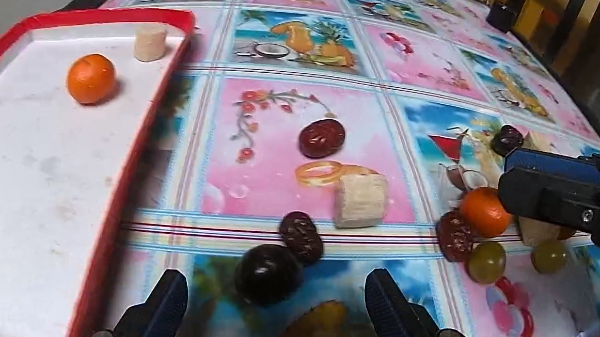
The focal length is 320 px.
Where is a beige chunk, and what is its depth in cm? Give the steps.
Pixel: (361, 195)
Edges: (360, 174), (360, 227)
Span in the image = 227 - 174 = 53 px
Real span: about 2.7 cm
Depth = focal length * real span / span in the image = 320 * 2.7 / 53 = 16.3 cm
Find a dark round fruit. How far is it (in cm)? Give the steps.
Pixel: (266, 275)
Edges: (243, 298), (290, 251)
Span in the image = sqrt((290 - 243)^2 + (298 - 251)^2) = 66 px
Real span: about 2.8 cm
Depth = focal length * real span / span in the image = 320 * 2.8 / 66 = 13.6 cm
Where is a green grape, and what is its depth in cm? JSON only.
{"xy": [487, 261], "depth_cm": 14.3}
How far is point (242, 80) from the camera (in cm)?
24.0
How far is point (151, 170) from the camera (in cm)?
17.8
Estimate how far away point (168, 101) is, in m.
0.22
